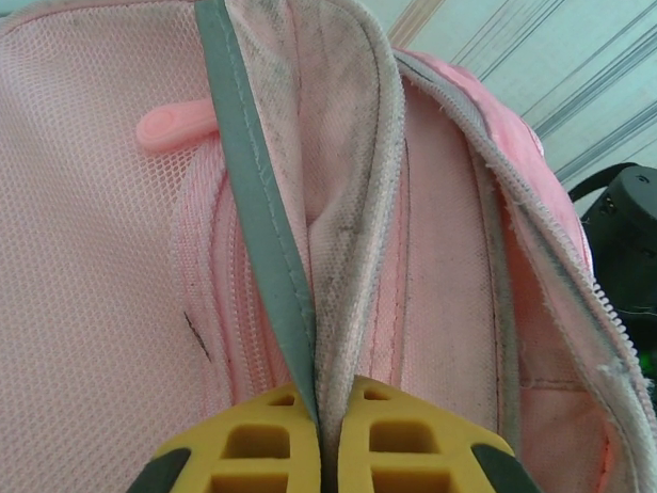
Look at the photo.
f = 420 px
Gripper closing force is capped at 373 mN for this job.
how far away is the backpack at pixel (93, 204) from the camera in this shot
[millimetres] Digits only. 128
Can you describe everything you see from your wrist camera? My two yellow fingers are closed on a fold of a pink fabric bag, next to a grey strip of trim. The bag has mesh on the left, a pink zipper pull and an open zipped compartment on the right, and its fabric looks worn and a bit dirty. A dark object is partly visible at the right edge, and there is a pale striped surface behind the bag.
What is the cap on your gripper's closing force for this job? The closing force is capped at 373 mN.
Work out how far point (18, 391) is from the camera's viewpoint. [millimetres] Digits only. 113
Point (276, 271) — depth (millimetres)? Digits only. 83
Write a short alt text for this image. A yellow gripper pinches the fabric of a worn pink bag with an open zipper.
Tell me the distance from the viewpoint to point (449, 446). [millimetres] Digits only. 63
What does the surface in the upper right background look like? Pale, with diagonal grey and tan stripes
